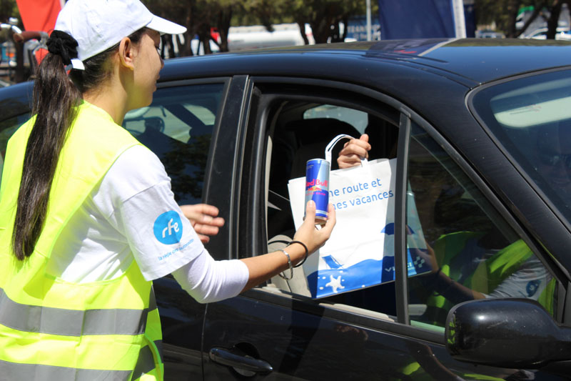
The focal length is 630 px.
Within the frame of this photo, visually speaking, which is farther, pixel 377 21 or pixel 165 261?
pixel 377 21

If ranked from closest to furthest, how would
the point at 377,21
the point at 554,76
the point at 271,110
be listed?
the point at 554,76
the point at 271,110
the point at 377,21

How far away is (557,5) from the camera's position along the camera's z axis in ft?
69.1

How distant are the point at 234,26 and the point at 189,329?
44894 mm

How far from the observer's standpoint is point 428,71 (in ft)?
5.44

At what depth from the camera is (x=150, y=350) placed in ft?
4.89

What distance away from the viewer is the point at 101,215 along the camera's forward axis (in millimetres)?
1353

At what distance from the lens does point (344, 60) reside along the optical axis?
183cm

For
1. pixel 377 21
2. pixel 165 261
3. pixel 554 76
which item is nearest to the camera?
pixel 165 261

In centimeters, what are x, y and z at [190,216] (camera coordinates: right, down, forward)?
(-25, 7, 165)

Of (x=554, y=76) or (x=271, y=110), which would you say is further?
(x=271, y=110)

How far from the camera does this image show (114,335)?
1378 mm

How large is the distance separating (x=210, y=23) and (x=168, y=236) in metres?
29.9

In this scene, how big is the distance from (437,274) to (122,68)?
3.01ft

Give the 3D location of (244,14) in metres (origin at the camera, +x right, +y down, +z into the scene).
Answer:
(-1.83, -7.81, 28.00)

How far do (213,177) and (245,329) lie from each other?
49 centimetres

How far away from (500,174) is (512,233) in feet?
0.45

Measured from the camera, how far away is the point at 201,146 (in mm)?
2107

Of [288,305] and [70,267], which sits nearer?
[70,267]

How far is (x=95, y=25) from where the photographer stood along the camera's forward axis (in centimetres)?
140

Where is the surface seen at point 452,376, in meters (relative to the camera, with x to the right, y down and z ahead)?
(0.37, 0.41, 1.39)

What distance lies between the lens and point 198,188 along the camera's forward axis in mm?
2041

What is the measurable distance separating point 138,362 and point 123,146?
51 centimetres
